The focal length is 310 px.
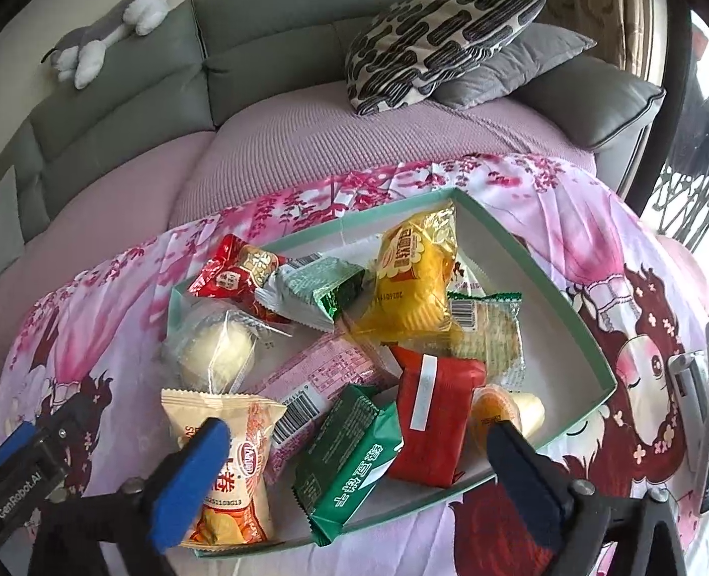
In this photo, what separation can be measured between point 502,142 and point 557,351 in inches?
14.96

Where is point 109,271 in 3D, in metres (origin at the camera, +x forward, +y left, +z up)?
(0.341, 0.348, 0.038)

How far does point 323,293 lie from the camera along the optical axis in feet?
0.665

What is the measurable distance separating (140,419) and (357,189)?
1.059 ft

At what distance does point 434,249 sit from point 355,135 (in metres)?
0.330

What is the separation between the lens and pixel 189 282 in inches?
10.00

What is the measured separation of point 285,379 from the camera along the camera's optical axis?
6.79 inches

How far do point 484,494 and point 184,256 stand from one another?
0.371m

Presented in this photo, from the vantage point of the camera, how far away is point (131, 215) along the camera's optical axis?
18.85 inches

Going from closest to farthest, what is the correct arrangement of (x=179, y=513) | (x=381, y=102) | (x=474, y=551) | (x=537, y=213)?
(x=179, y=513)
(x=474, y=551)
(x=537, y=213)
(x=381, y=102)

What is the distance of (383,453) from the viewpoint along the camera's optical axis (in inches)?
5.25

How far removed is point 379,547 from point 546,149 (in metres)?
0.581

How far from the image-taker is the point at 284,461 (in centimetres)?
15.8

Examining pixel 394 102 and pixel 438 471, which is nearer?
pixel 438 471

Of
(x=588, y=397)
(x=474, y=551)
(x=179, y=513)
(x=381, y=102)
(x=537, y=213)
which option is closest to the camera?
(x=179, y=513)

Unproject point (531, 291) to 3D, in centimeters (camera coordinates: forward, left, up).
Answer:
(21.7, -14.0, 0.1)

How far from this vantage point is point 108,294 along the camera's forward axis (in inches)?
12.33

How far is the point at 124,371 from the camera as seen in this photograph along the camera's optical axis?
0.780 feet

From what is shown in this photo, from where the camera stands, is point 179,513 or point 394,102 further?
point 394,102

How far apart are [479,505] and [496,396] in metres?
0.070

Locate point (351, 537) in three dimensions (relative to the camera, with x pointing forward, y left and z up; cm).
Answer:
(13.9, 0.2, -14.6)

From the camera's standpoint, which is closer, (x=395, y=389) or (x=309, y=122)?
(x=395, y=389)

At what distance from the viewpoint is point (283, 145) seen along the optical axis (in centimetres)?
45.3
